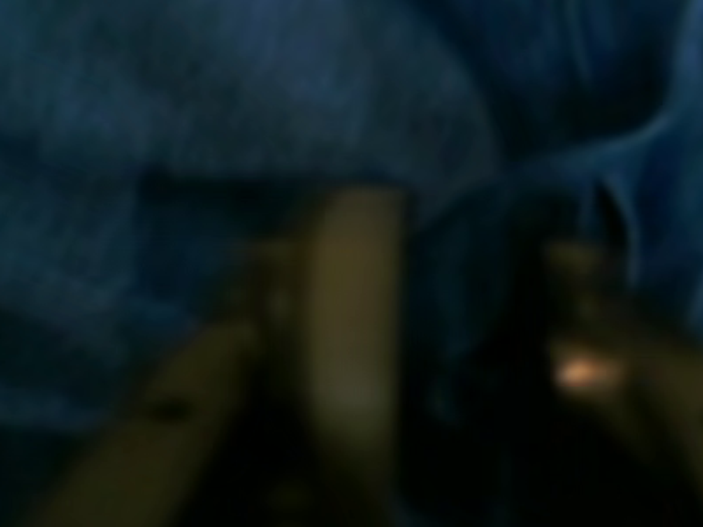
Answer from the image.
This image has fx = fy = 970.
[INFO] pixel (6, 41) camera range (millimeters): 141
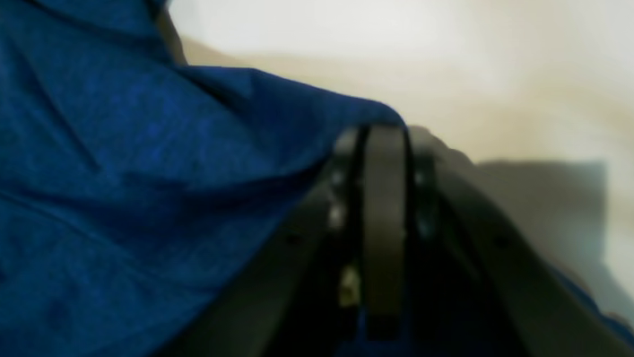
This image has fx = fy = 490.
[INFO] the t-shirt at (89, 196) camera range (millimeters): 155
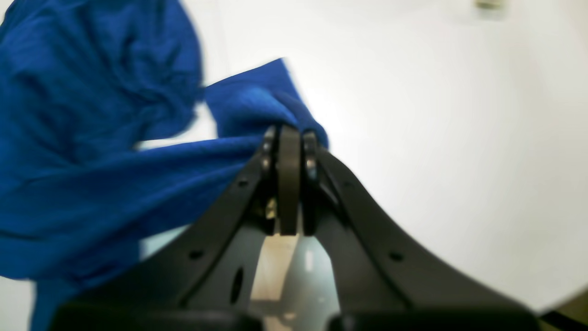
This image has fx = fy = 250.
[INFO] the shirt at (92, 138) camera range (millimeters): 226
